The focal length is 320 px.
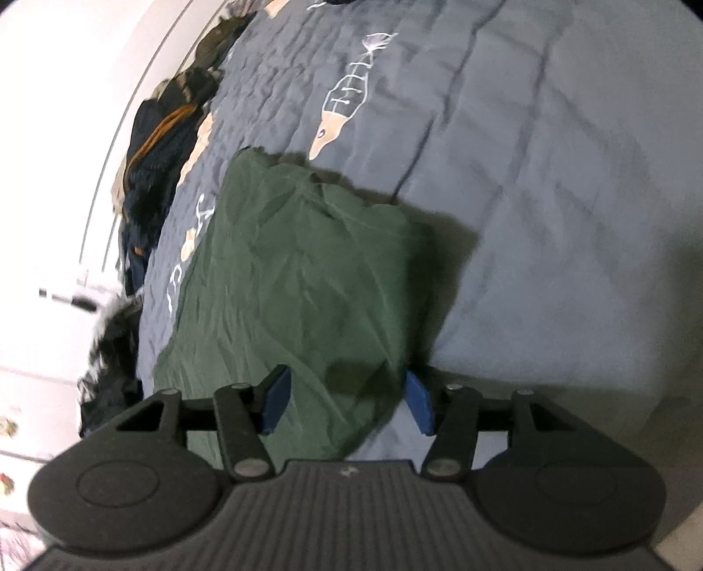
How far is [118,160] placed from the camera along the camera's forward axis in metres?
1.260

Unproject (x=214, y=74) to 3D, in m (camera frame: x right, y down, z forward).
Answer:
(-0.412, -0.680, 0.777)

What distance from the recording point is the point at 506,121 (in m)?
0.127

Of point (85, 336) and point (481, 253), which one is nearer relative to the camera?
point (481, 253)

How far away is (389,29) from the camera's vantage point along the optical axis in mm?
213

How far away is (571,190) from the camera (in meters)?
0.103

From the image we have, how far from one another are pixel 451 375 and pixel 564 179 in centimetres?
9.6

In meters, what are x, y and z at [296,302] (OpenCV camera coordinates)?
(-0.028, 0.005, 0.176)

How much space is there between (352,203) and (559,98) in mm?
118

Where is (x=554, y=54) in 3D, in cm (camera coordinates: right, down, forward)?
(10.4, -12.1, 10.5)

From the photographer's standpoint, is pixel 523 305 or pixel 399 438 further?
pixel 399 438

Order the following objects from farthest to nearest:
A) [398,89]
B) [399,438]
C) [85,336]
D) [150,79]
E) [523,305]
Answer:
[85,336], [150,79], [398,89], [399,438], [523,305]

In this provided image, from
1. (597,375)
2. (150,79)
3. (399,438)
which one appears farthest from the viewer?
(150,79)

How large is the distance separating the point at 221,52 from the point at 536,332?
129.8 centimetres

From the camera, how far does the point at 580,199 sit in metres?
0.101

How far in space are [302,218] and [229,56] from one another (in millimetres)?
1028

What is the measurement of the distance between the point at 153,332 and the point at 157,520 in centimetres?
65.6

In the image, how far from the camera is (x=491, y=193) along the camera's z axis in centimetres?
13.1

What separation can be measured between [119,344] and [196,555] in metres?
0.878

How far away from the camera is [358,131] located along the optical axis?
0.213 meters

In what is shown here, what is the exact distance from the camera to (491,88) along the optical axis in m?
0.134

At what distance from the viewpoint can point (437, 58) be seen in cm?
16.5

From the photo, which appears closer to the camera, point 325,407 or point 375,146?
point 325,407
